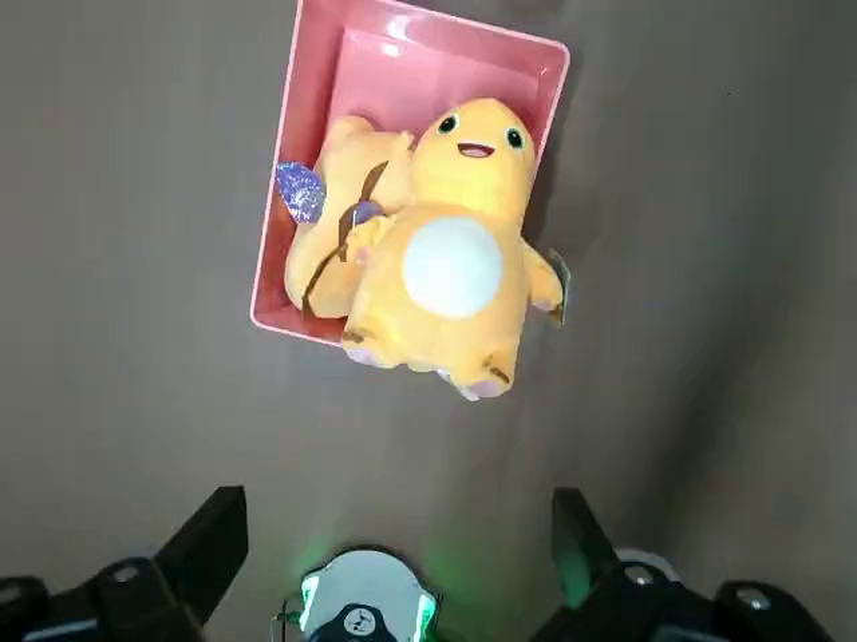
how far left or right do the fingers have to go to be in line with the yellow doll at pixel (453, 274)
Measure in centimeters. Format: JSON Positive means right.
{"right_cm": 2.1}
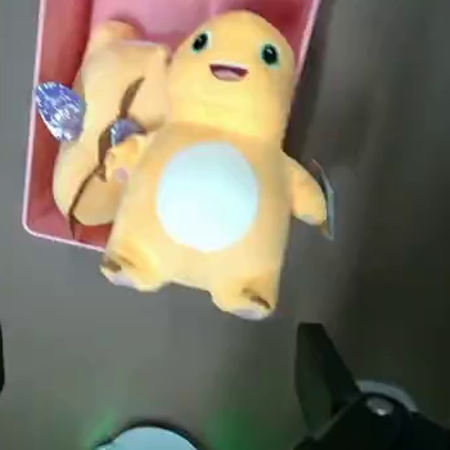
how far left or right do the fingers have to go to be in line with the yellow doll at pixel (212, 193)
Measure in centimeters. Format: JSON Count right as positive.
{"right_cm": 2.9}
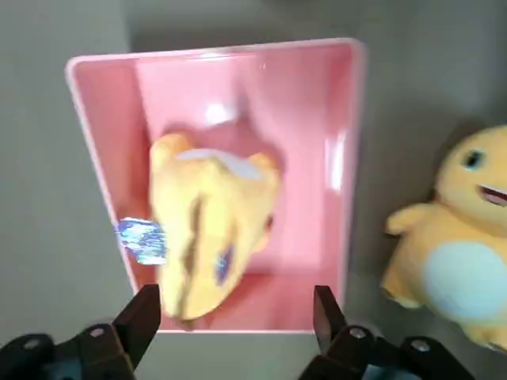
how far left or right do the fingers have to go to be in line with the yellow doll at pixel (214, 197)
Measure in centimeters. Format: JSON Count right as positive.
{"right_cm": -3.1}
